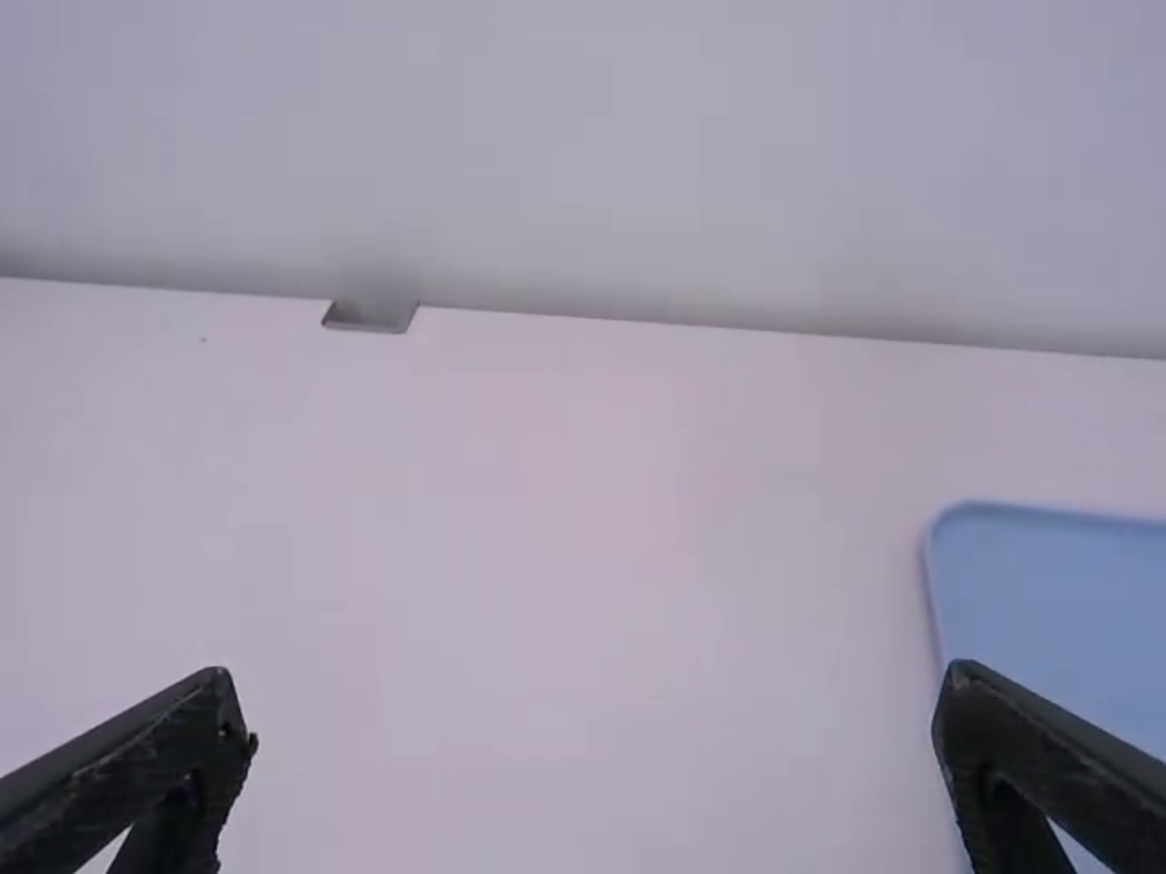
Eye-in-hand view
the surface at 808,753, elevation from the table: 0.0 cm.
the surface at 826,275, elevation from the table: 3.2 cm.
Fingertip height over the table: 22.9 cm.
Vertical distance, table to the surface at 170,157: 9.3 cm.
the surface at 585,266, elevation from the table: 2.6 cm.
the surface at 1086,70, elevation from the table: 16.6 cm.
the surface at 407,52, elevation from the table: 16.4 cm.
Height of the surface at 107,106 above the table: 12.6 cm.
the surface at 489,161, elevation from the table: 10.0 cm.
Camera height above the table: 32.4 cm.
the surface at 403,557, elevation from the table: 0.0 cm.
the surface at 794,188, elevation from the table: 9.3 cm.
